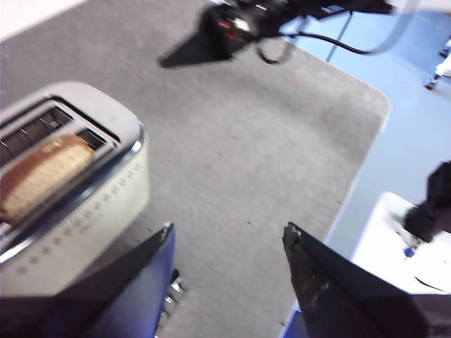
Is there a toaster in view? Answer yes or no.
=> yes
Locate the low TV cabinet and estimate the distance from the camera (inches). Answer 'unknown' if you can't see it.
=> unknown
